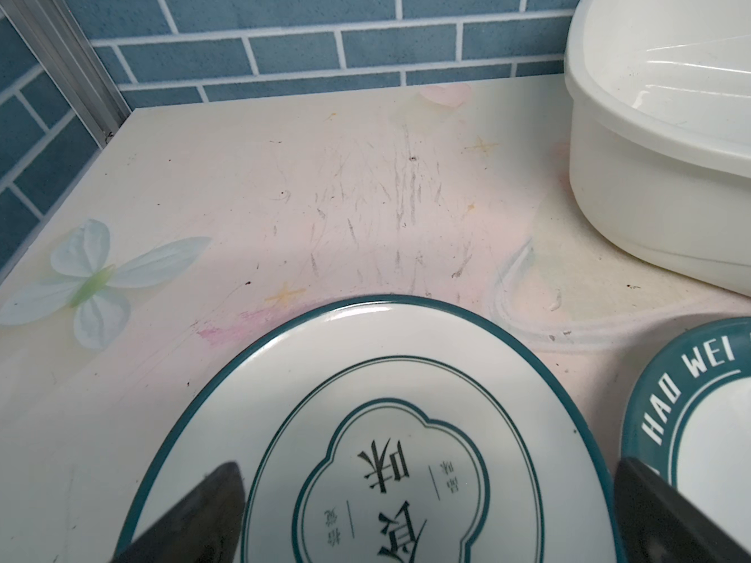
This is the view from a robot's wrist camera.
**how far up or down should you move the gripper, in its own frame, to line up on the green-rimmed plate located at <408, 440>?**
2.2 inches down.

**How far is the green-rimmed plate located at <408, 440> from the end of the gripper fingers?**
Roughly 3.0 inches.

